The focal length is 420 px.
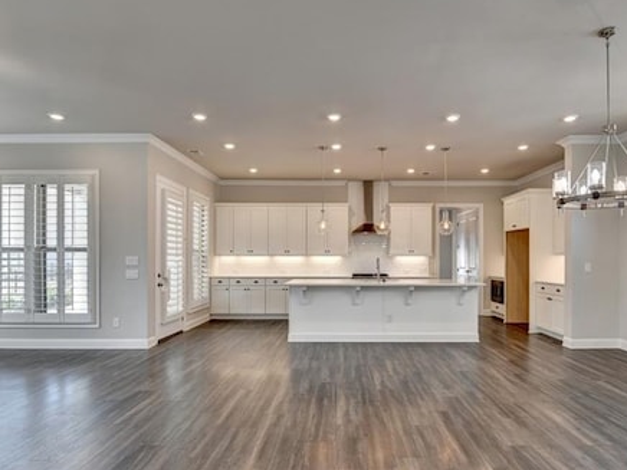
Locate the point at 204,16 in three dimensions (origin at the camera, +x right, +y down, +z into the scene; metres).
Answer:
(-0.74, -1.54, 3.14)

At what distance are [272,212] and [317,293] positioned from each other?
3.27m

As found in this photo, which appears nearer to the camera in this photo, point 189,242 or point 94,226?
point 94,226

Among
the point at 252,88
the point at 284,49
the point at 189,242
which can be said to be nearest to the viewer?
the point at 284,49

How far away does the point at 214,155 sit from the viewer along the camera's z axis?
7.48 metres

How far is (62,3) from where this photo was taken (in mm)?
3107

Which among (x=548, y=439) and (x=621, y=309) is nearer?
(x=548, y=439)

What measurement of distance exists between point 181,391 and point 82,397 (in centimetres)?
88

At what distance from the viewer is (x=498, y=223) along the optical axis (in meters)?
8.94

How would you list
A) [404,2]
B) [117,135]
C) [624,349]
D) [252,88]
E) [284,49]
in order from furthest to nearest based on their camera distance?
[117,135], [624,349], [252,88], [284,49], [404,2]

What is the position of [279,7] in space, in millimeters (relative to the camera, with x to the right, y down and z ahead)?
(-207, -1544, 2963)

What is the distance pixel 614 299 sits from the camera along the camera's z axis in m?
5.47

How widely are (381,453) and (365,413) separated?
0.75 metres

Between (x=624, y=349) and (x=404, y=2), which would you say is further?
(x=624, y=349)

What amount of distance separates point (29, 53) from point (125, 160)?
99.3 inches

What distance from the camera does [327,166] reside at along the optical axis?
7943mm

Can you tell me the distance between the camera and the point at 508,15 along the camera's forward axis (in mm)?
2821

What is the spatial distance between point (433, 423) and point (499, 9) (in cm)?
311

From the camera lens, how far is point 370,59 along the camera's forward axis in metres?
3.61

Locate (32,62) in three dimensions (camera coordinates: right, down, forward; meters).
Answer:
(-2.43, -1.50, 4.10)

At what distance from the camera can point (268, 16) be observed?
3.09m

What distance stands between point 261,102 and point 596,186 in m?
3.45

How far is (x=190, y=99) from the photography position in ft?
15.8
